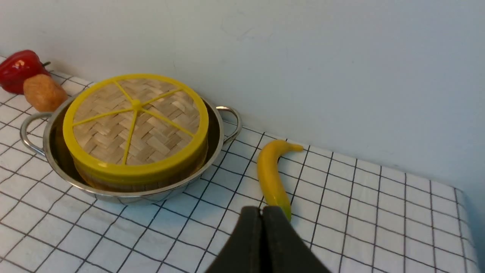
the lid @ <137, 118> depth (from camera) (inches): 21
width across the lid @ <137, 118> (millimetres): 219
